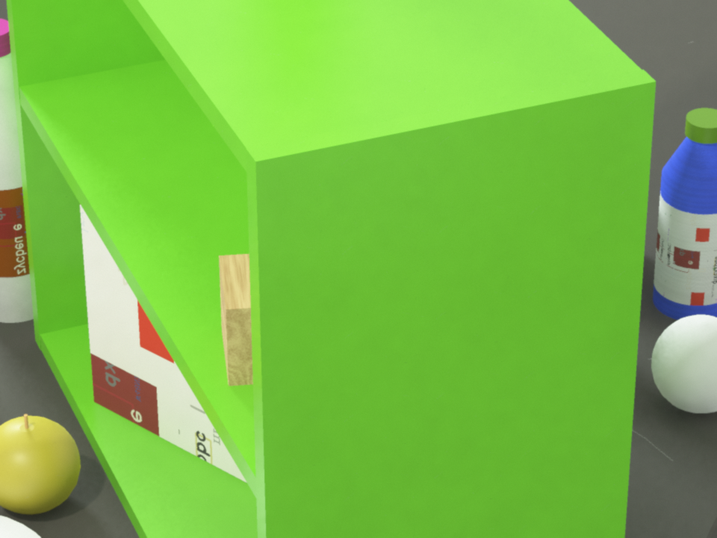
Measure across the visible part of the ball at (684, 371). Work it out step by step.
True span ≈ 6.5 cm
Edge pixels: (684, 317), (684, 410)
Apparent span = 410 − 317 = 93 px
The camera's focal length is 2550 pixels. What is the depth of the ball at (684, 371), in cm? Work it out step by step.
Distance from the camera = focal length × true span ÷ apparent span = 2550 × 6.5 ÷ 93 = 178.2 cm
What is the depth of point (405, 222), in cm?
130.7
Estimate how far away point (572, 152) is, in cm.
132.6
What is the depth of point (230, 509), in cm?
168.5
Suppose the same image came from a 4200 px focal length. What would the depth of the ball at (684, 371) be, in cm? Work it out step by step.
Distance from the camera = focal length × true span ÷ apparent span = 4200 × 6.5 ÷ 93 = 293.5 cm
